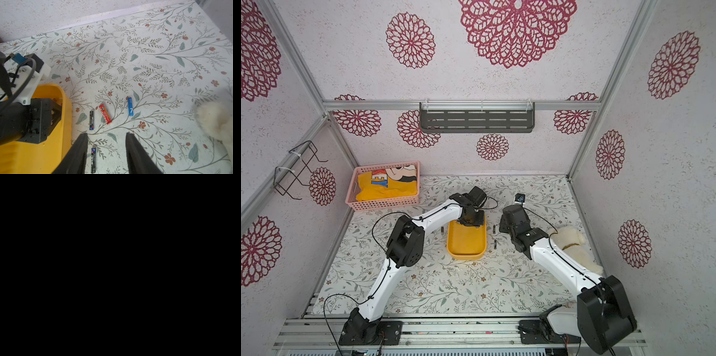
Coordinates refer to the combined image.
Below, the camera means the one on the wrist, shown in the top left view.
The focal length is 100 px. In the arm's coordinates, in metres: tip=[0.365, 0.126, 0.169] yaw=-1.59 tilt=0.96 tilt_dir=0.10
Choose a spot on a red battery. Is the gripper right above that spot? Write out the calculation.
Red battery: pixel (105, 113)
Where the gripper would land: (117, 139)
Error right in the picture ≈ -0.026 m
Error up in the picture ≈ 0.052 m
Picture right, in the arm's axes = (cos(yaw), sin(yaw)) = (cos(-1.59), sin(-1.59)) = (-0.019, -1.000)
Picture up, in the arm's axes = (-sin(yaw), cos(yaw)) = (1.000, -0.019)
Move = error right × picture right + error up × picture up = -0.026 × (-0.019, -1.000) + 0.052 × (1.000, -0.019) = (0.052, 0.025) m
Goal = tip + move = (0.365, 0.126) + (0.052, 0.025) = (0.417, 0.151) m
Length of the move = √(0.052² + 0.025²) = 0.058 m
Lined up (within 0.02 m)? 0.058 ≥ 0.02, so no
